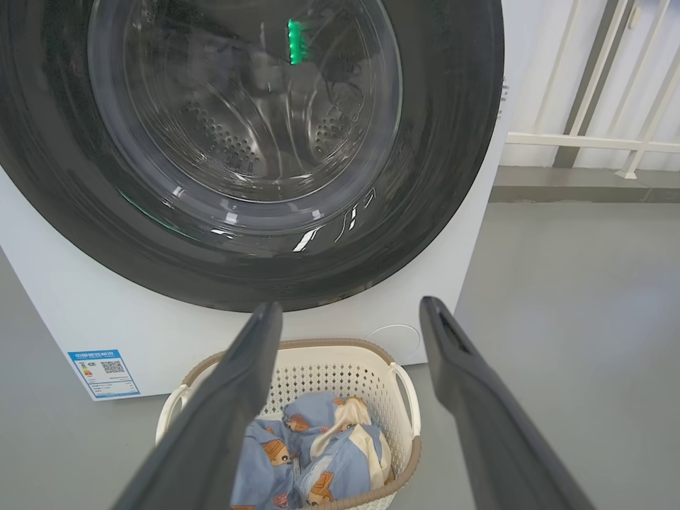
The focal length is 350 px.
How much is the distance from the spot at <581, 227> to the spot at <499, 248>?
A. 80.9 centimeters B. 40.7 centimeters C. 320.0 centimeters D. 160.9 centimeters
-> B.
Nearer to camera: the spot at <646, 183>, or the spot at <581, 227>?
A. the spot at <646, 183> B. the spot at <581, 227>
-> B.
Can you tell how far the spot at <163, 47> is from the camera?
A. 125.9 centimeters B. 65.3 centimeters C. 33.8 centimeters D. 242.9 centimeters
-> C.
Depth reading at the spot at <304, 83>?
A. 37.9 centimeters B. 76.1 centimeters C. 18.9 centimeters
-> A.
Distance of the spot at <493, 302> from the lens?
A. 142.7 centimeters B. 81.8 centimeters C. 248.9 centimeters D. 46.9 centimeters
-> B.
Tell me the distance from the camera to the spot at <499, 248>.
A. 103.1 centimeters B. 56.1 centimeters
-> A.
How far is the spot at <646, 183> from the spot at <304, 83>?
A. 359.9 centimeters B. 79.0 centimeters C. 37.0 centimeters D. 168.6 centimeters
-> D.
The spot at <414, 456> — depth?
A. 55.5 centimeters B. 37.1 centimeters
-> B.
